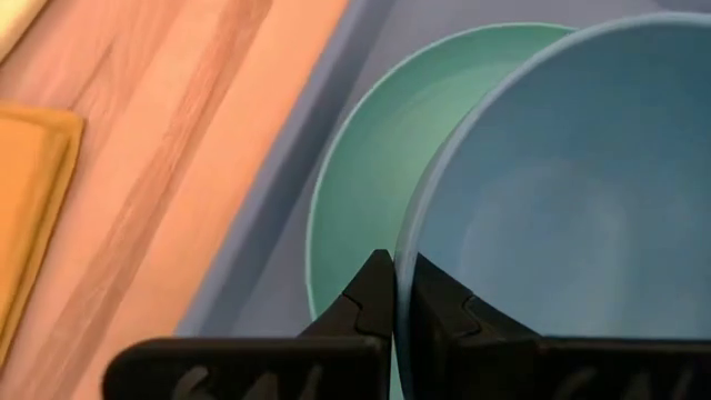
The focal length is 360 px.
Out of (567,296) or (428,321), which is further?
(567,296)

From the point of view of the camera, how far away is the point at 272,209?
0.618 feet

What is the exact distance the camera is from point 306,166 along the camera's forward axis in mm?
201

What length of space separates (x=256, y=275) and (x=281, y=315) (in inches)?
0.99

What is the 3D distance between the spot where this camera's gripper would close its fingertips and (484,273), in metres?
0.04

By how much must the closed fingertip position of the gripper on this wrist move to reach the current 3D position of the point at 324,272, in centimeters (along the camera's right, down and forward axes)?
(-2.5, 1.4, 6.0)

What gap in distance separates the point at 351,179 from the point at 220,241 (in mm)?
79

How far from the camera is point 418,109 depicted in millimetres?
199

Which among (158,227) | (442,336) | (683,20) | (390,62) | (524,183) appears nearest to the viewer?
(442,336)

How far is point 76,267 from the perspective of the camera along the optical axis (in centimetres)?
18.4

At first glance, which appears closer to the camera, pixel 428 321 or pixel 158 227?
pixel 428 321

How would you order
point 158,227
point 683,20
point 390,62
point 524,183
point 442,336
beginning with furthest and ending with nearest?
point 390,62
point 158,227
point 524,183
point 683,20
point 442,336

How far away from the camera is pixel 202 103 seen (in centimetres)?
20.5

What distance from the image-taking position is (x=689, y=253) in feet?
0.43

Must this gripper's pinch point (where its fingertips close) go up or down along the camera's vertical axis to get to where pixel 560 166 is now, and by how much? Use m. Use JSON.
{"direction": "up", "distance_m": 0.032}

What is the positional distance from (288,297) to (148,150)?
111 millimetres

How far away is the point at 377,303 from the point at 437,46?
0.16m

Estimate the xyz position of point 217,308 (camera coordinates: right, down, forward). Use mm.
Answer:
(-67, 51, 174)

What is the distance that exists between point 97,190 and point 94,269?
0.04 meters

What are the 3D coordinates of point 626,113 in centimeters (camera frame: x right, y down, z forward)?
(9.1, -3.0, 12.0)

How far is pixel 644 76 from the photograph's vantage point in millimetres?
111

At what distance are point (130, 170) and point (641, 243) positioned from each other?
241 mm

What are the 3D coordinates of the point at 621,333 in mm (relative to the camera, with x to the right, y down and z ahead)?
(100, 50, 135)

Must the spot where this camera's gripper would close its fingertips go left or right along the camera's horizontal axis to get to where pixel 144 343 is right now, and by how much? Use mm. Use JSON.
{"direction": "left", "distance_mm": 32}

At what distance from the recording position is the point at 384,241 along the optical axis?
0.19m

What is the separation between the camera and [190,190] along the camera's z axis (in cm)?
19.7

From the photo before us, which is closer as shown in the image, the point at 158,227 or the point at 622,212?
the point at 622,212
